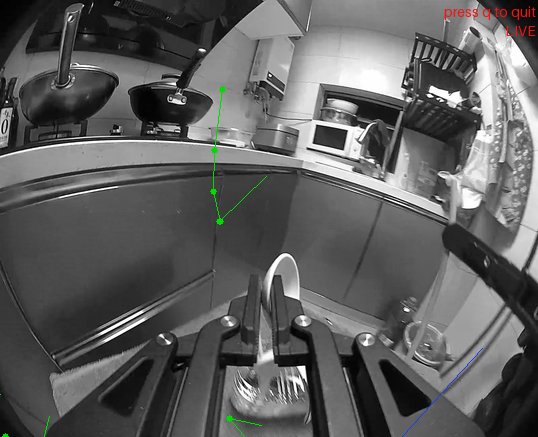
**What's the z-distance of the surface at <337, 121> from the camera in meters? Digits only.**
1.390

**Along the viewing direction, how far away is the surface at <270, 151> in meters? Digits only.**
1.387

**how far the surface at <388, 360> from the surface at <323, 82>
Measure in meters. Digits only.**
1.803

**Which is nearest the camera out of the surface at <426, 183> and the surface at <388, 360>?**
surface at <388, 360>

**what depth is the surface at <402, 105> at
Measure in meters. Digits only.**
1.134

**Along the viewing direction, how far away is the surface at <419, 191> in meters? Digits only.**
1.117

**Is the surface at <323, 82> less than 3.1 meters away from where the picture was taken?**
Yep.

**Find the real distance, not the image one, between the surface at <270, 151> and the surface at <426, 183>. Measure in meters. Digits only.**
1.140

